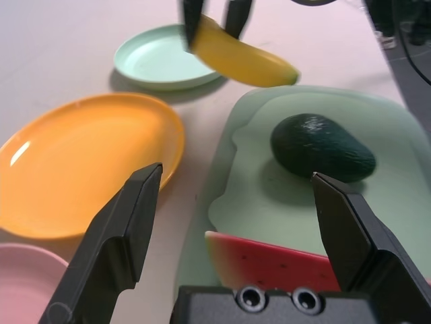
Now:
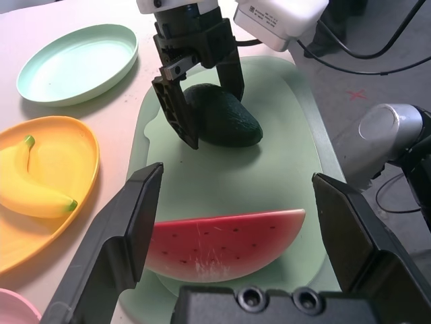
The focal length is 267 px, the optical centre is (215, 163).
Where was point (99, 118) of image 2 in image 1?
[185, 110]
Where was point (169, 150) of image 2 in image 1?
[258, 165]
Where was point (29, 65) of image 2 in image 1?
[128, 43]
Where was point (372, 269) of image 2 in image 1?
on the gripper
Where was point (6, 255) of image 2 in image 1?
[66, 221]
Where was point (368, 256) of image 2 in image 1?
on the gripper
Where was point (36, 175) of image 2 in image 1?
[112, 148]
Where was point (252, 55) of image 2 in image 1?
[361, 92]
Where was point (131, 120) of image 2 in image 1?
[219, 122]
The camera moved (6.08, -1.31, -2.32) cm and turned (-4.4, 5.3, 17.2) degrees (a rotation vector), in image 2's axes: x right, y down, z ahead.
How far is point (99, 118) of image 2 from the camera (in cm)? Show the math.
Match in image 1: (185, 110)
Lens distortion: small
Without the rotation = (185, 110) rotated by (4.4, -5.3, -17.2) degrees = (141, 103)
Parallax in x = 141 − 99 = 42 px
Pixels from centre = 141 − 215 = -74 px
Depth = (focal length × move right − pixels from centre × move ahead) / parallax = (267 × 6.08 − (-74) × (-2.32)) / 42 = (1623.36 − 171.68) / 42 = 1451.68 / 42 = 34.6 cm
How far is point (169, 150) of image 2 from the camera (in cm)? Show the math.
Match in image 1: (258, 165)
Lens distortion: small
Without the rotation = (258, 165) rotated by (4.4, -5.3, -17.2) degrees = (229, 136)
Parallax in x = 229 − 169 = 60 px
Pixels from centre = 229 − 215 = 14 px
Depth = (focal length × move right − pixels from centre × move ahead) / parallax = (267 × 6.08 − 14 × (-2.32)) / 60 = (1623.36 − (-32.48)) / 60 = 1655.84 / 60 = 27.6 cm
